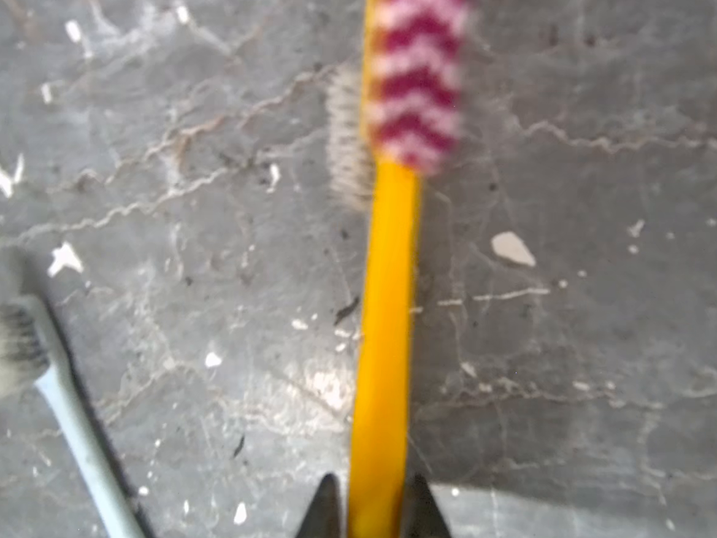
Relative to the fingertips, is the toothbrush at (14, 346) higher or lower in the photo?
higher
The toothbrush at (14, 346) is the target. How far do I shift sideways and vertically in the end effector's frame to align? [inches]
left: 3.8 in / up: 0.8 in
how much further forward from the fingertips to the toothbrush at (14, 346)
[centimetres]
2.3 cm
